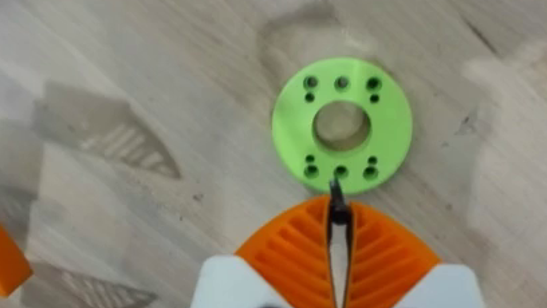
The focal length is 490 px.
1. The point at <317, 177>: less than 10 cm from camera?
no
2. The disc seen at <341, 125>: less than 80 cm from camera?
yes
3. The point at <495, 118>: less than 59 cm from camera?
yes
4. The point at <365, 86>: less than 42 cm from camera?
yes
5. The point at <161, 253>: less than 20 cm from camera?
no
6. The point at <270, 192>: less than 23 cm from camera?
no
